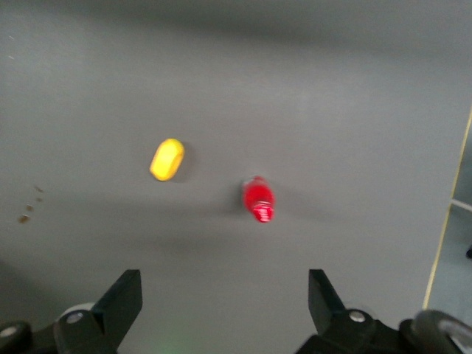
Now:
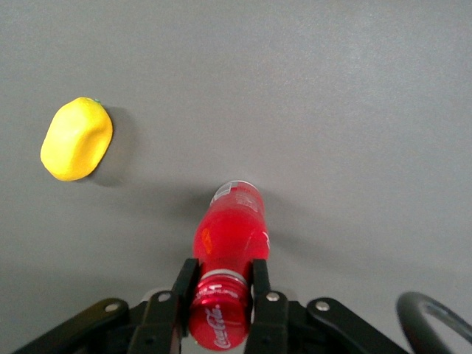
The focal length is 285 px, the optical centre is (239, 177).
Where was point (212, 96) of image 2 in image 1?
[234, 134]
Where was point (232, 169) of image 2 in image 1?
[245, 170]
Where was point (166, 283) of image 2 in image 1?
[213, 232]
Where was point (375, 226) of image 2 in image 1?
[317, 194]
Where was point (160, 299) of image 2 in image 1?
on the gripper
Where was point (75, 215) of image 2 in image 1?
[163, 199]
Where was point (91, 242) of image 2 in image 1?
[172, 213]
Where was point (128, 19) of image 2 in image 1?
[191, 98]
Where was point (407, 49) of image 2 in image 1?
[326, 109]
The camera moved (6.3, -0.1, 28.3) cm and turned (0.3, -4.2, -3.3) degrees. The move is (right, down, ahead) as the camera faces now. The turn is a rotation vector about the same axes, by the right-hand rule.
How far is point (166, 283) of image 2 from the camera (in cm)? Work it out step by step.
Match in image 1: (213, 232)
Lens distortion: small
Corrected for the turn = (213, 232) rotated by (-0.3, 4.2, 3.3) degrees = (231, 232)
Shift in x = 231 - 166 = 65 px
Pixels from centre = 231 - 239 = -8 px
Depth = (focal length * move right - pixels from centre * move ahead) / shift = (285 * 6.3 - (-8) * 28.3) / 65 = (1795.5 - (-226.4)) / 65 = 2021.9 / 65 = 31.1 cm
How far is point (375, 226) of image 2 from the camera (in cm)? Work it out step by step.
Match in image 1: (317, 194)
Lens distortion: small
Corrected for the turn = (317, 194) rotated by (-0.3, 4.2, 3.3) degrees = (339, 201)
Shift in x = 339 - 375 = -36 px
Pixels from centre = 339 - 239 = 100 px
Depth = (focal length * move right - pixels from centre * move ahead) / shift = (285 * 6.3 - 100 * 28.3) / (-36) = (1795.5 - 2830) / (-36) = -1034.5 / (-36) = 28.7 cm
